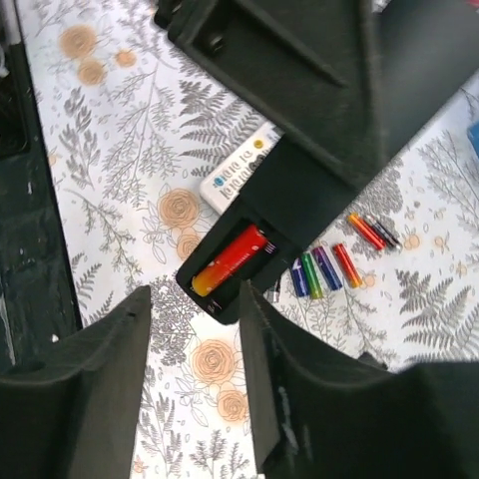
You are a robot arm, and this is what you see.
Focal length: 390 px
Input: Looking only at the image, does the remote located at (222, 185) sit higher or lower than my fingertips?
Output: higher
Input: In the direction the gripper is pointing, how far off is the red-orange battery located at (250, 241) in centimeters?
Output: 2.7 centimetres
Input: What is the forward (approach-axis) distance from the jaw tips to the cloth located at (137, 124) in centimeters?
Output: 26.7 centimetres
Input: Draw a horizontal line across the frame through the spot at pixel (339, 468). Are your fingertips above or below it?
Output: above
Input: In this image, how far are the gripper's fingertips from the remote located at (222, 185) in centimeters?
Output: 22.6 centimetres
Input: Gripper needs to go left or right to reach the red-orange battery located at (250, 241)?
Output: right
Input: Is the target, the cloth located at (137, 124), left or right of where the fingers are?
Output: left
